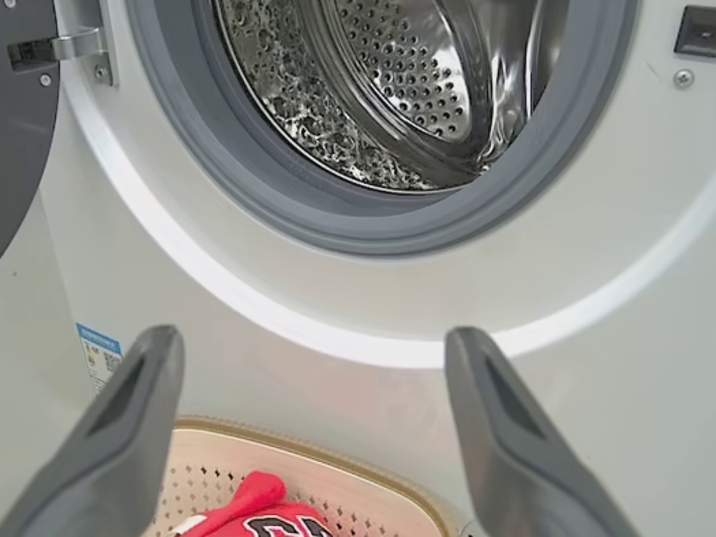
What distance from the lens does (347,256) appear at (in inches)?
18.04

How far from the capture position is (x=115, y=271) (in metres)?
0.569

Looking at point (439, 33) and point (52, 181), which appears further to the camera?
point (439, 33)

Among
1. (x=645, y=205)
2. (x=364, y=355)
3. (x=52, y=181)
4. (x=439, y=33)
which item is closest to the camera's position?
(x=645, y=205)

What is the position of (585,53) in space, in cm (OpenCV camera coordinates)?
(10.6, -10.0, 33.9)

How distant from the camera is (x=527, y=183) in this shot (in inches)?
14.94

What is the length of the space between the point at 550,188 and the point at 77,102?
0.350 m

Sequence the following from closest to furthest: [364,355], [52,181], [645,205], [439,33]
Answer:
[645,205], [364,355], [52,181], [439,33]

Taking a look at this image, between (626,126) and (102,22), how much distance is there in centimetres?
35.4

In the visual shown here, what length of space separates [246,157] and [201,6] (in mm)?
116

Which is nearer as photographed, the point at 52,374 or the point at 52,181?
the point at 52,181

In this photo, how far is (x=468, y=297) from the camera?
0.428 meters

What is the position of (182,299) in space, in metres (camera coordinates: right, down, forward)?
(-0.143, 0.025, 0.530)

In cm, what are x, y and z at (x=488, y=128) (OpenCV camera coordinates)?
(14.0, -15.0, 77.0)

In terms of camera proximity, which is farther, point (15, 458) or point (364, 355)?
point (15, 458)

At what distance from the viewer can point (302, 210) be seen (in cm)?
45.7

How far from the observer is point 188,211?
1.675ft

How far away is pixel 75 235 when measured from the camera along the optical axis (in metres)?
0.574

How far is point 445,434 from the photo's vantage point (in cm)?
45.9

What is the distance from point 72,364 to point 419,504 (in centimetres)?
53.1

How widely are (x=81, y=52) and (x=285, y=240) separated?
0.655 ft

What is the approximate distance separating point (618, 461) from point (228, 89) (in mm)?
368

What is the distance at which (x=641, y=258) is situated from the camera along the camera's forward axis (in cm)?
36.6
